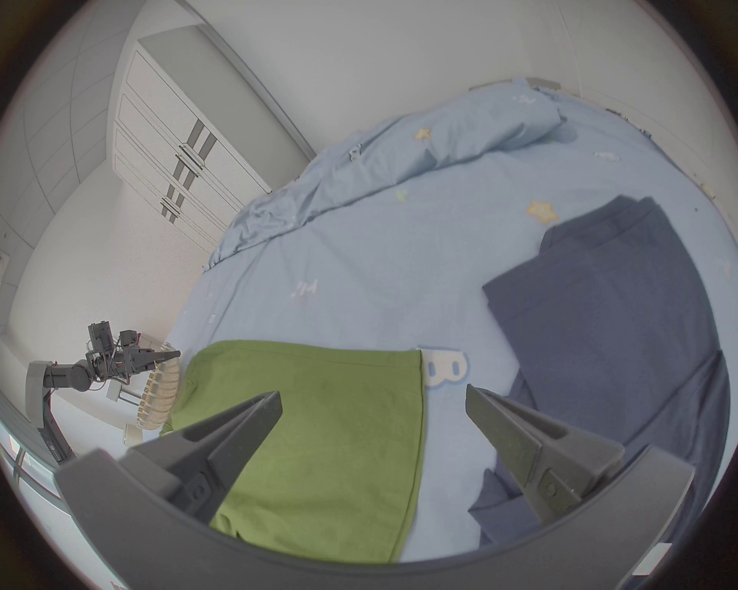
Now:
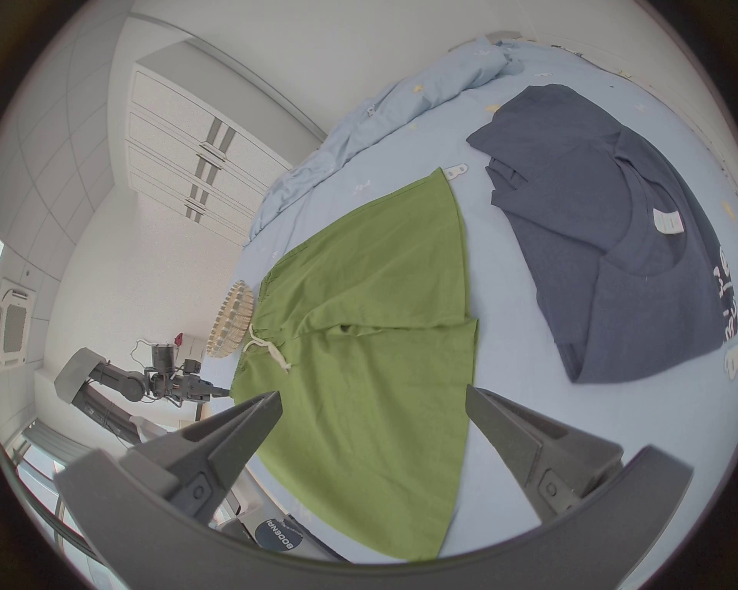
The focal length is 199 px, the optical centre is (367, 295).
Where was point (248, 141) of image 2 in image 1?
[228, 152]
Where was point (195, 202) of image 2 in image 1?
[170, 202]
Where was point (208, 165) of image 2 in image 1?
[186, 168]
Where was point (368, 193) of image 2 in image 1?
[307, 313]
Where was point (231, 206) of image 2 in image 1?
[206, 216]
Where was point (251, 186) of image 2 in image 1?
[227, 200]
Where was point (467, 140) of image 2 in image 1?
[485, 287]
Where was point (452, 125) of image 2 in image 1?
[463, 224]
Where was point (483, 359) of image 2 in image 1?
out of view
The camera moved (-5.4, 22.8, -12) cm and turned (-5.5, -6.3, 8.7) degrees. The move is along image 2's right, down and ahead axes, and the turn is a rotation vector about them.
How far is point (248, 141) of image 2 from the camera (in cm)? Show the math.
In image 1: (228, 152)
Lens distortion: too large to triangulate
Depth by eye ≈ 98.3 cm
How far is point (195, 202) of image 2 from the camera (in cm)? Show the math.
In image 1: (170, 202)
Lens distortion: too large to triangulate
Depth by eye ≈ 148.9 cm
